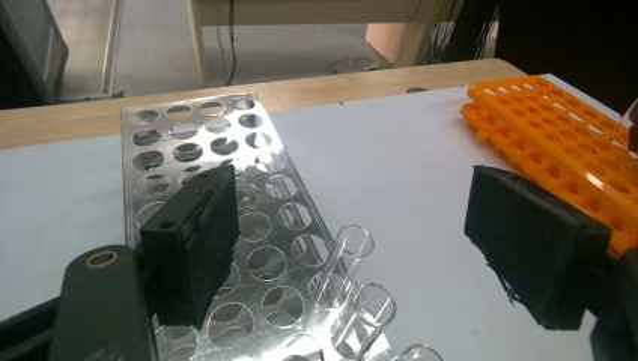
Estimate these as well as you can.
[request] What is the depth value of the metal rack @ (196, 136) in inches?
[reply] 8.8 inches.
[request] How distant is point (261, 56) from the metal rack @ (196, 136) in inches?
[reply] 73.4 inches.
[request] Tell me the distance from the camera to point (434, 188). In inches, please.
[reply] 12.6 inches.
[request] Please determine how far apart point (587, 208) and point (288, 48) are. In inches, please.
[reply] 78.7 inches.
